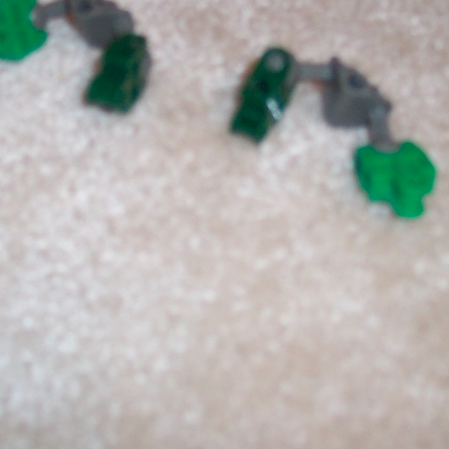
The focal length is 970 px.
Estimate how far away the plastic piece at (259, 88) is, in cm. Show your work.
Opposite edges: (284, 49), (247, 135)
Real size: about 3.5 cm
Apparent size = sqrt((284 - 247)^2 + (135 - 49)^2) = 94 px
Depth = focal length * real size / apparent size = 970 * 3.5 / 94 = 36.1 cm
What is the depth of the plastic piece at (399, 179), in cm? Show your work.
Opposite edges: (355, 170), (435, 170)
Real size: about 2.8 cm
Apparent size = 435 - 355 = 80 px
Depth = focal length * real size / apparent size = 970 * 2.8 / 80 = 34.0 cm
